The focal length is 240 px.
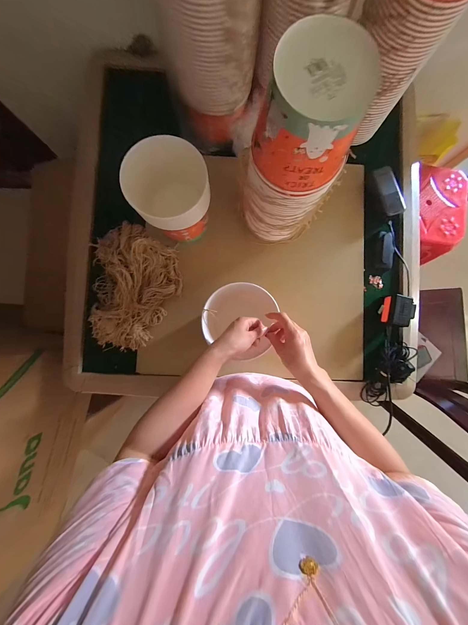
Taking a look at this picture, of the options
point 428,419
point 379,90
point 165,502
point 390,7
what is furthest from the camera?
point 428,419

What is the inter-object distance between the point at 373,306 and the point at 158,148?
25.30 inches

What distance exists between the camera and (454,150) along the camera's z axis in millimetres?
1072

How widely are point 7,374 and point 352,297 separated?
0.845 metres

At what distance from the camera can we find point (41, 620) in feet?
0.563

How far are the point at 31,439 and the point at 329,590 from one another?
77.5 cm

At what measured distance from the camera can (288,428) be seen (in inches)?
13.13

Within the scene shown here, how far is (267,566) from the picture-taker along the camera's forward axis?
0.191 metres

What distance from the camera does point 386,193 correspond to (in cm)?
60.3

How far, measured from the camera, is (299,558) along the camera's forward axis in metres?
0.198

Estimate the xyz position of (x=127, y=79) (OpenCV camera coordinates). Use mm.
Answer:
(-293, -647, 649)

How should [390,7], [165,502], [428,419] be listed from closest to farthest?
1. [165,502]
2. [390,7]
3. [428,419]

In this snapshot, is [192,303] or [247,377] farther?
[192,303]

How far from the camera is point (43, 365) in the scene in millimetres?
666

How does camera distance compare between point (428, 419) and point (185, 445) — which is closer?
point (185, 445)

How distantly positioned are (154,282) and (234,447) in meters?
0.433

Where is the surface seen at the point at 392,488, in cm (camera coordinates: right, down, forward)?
(18.3, 20.1, 26.7)

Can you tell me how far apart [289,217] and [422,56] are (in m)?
0.397

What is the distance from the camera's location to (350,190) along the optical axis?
633 millimetres

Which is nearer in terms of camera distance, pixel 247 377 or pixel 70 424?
pixel 247 377

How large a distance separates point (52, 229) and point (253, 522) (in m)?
1.103

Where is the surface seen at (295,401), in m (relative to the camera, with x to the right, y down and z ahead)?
(0.108, 0.152, 0.404)

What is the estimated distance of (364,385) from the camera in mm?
612
